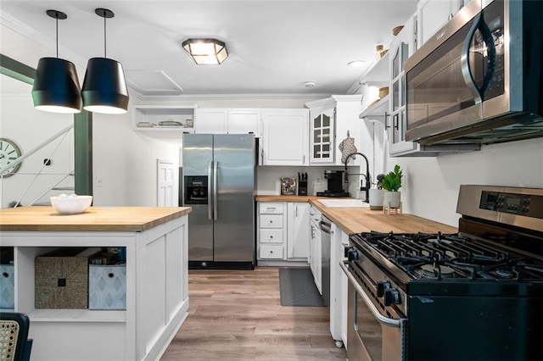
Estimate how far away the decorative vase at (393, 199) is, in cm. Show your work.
Opposite edges: (393, 191), (392, 208)
Physical size: about 13.9 cm
Size in the image = sqrt((393 - 392)^2 + (208 - 191)^2) = 17 px
Focal length: about 310 px
Distance = focal length * physical size / size in the image = 310 * 13.9 / 17 = 253.5 cm
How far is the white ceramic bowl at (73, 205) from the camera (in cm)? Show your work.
Opposite edges: (50, 203), (92, 202)
Physical size: about 28.6 cm
Size in the image = sqrt((92 - 50)^2 + (203 - 202)^2) = 42 px
Distance = focal length * physical size / size in the image = 310 * 28.6 / 42 = 211.1 cm
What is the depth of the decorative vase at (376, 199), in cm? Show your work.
Opposite edges: (376, 188), (376, 210)
Physical size: about 18.8 cm
Size in the image = 210 - 188 = 22 px
Distance = focal length * physical size / size in the image = 310 * 18.8 / 22 = 264.9 cm
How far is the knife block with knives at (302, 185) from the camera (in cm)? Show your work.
Opposite edges: (302, 172), (302, 195)
Physical size: about 36.3 cm
Size in the image = 195 - 172 = 23 px
Distance = focal length * physical size / size in the image = 310 * 36.3 / 23 = 489.3 cm
